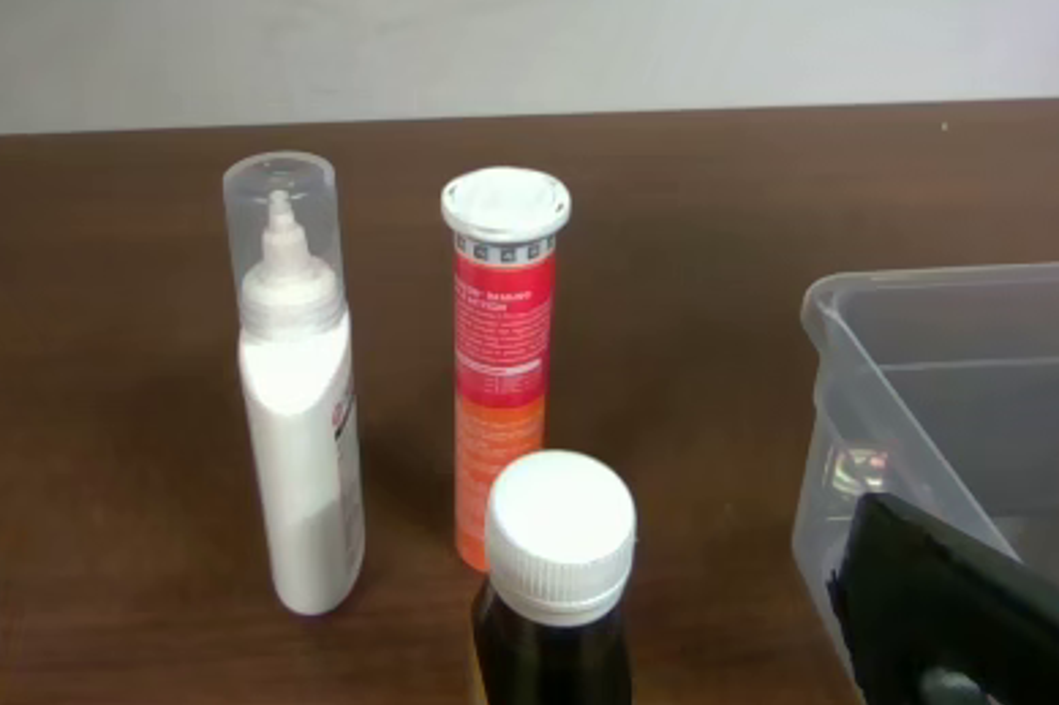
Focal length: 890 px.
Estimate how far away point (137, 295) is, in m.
0.448
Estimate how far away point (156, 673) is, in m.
0.268
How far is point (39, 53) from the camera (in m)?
0.597
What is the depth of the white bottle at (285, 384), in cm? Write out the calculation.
Physical size ≈ 3.0 cm
Edge pixels: (242, 388), (350, 379)
Apparent size = √((350 − 242)² + (388 − 379)²) = 108 px
Depth = focal length × physical size ÷ apparent size = 890 × 3.0 ÷ 108 = 24.7 cm
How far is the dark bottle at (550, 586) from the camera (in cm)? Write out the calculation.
Physical size ≈ 2.8 cm
Edge pixels: (483, 585), (622, 588)
Apparent size = √((622 − 483)² + (588 − 585)²) = 139 px
Depth = focal length × physical size ÷ apparent size = 890 × 2.8 ÷ 139 = 17.9 cm
